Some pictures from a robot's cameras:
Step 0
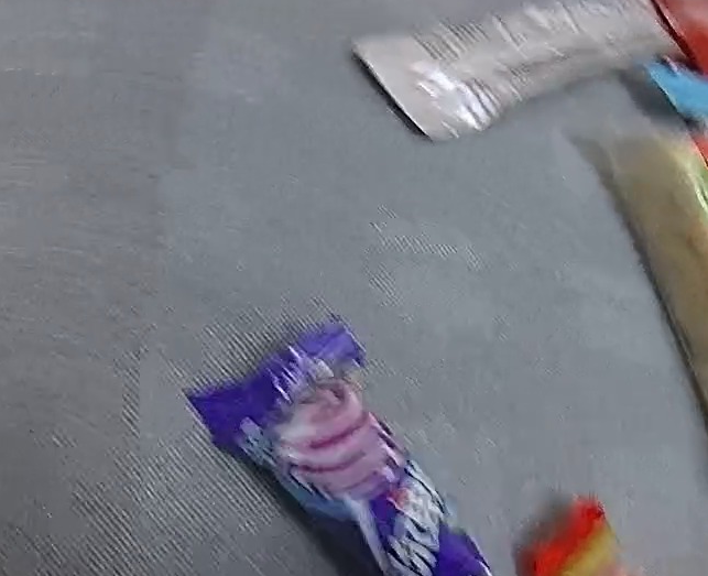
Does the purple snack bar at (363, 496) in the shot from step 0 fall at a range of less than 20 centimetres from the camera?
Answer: yes
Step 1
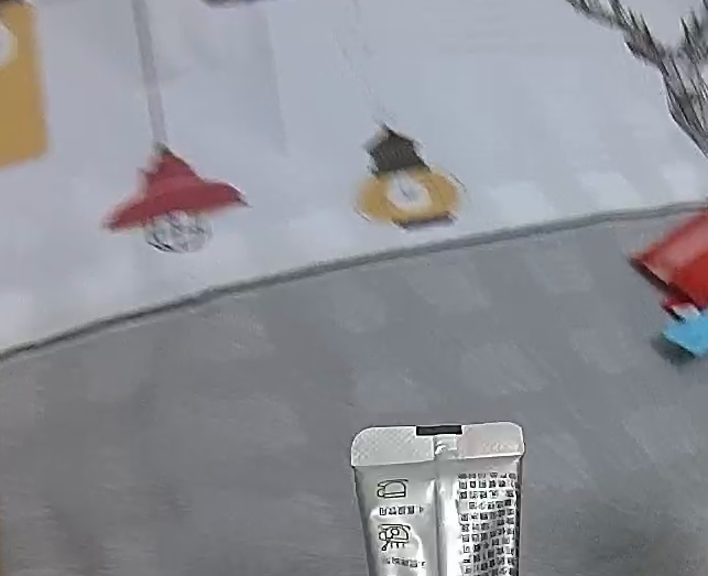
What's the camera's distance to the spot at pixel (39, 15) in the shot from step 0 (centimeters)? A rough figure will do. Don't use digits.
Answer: twenty-two centimetres
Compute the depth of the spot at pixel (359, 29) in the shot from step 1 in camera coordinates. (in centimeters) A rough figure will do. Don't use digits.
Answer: fifty-two centimetres
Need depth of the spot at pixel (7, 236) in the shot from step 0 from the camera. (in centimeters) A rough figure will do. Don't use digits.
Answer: eighteen centimetres
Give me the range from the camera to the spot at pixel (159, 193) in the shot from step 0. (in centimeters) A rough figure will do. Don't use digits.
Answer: twenty centimetres
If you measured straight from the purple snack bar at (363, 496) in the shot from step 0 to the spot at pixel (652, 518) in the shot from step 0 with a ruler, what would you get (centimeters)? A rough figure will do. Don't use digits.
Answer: nine centimetres
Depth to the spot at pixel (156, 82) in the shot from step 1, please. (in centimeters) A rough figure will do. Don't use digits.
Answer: forty-nine centimetres
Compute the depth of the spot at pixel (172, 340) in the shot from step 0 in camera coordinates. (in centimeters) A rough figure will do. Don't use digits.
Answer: eighteen centimetres
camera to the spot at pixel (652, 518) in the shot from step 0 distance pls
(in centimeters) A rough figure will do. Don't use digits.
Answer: twenty-one centimetres
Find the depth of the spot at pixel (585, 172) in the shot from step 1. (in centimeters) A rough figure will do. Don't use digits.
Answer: fifty-one centimetres
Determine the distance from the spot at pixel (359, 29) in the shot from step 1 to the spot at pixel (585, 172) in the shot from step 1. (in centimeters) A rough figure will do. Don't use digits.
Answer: seventeen centimetres
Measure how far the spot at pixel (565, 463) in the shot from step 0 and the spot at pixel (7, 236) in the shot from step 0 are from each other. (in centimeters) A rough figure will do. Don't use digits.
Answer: fifteen centimetres
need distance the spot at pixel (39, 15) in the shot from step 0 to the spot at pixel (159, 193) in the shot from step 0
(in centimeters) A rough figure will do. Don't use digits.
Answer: seven centimetres
